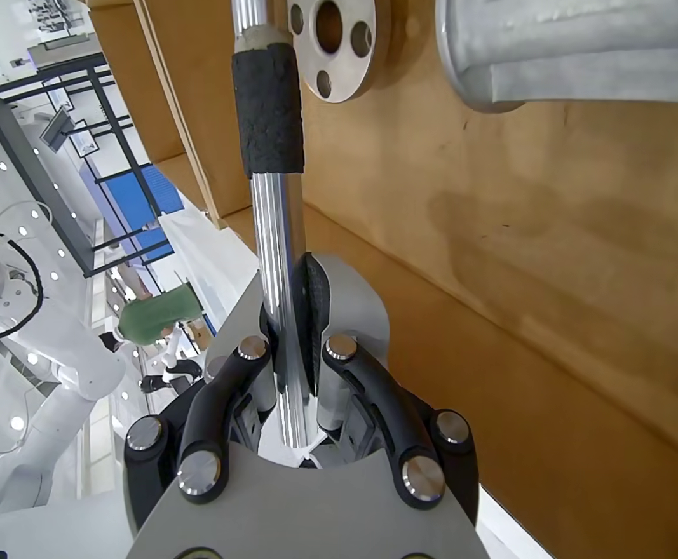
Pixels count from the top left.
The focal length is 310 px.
Query: Determine the additional camera distance of the flange at <330, 20> over the steel rod at <274, 232>. Measure in centimeters.
Result: 3.3
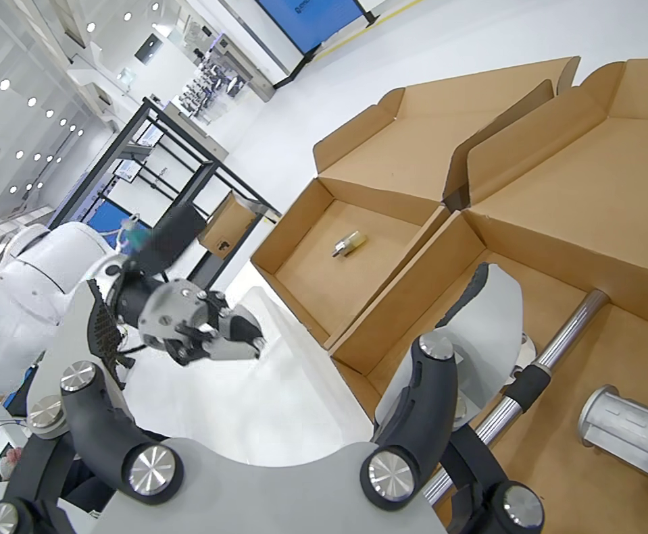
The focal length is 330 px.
Query: Determine the additional camera distance of the spot at <84, 79> over the spot at <319, 269>. Measure in centimeters.
Result: 326.6
